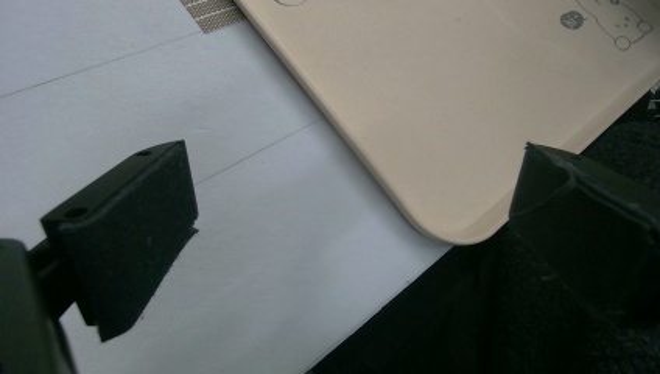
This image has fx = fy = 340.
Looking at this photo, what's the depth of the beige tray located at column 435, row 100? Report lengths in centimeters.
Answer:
I'd estimate 23.2 centimeters.
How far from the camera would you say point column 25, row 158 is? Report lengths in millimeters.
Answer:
Its depth is about 163 millimeters.
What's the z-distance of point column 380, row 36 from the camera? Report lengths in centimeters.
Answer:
Its depth is about 24.5 centimeters.
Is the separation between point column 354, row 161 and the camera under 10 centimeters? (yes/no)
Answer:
No
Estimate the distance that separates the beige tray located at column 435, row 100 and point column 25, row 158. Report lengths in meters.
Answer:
My estimate is 0.235 meters.
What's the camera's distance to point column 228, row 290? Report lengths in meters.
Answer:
Its depth is about 0.160 meters.
